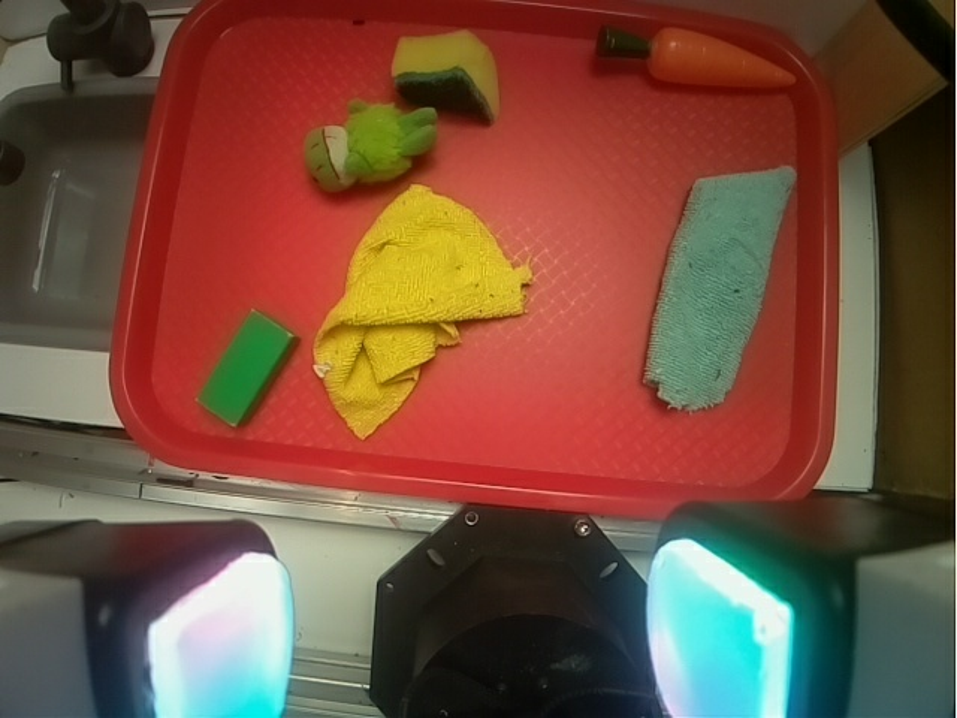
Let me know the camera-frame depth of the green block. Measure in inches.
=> roughly 11.0 in
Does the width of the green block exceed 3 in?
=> no
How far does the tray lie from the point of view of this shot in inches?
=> roughly 11.2 in
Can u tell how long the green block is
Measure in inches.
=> roughly 2.5 in
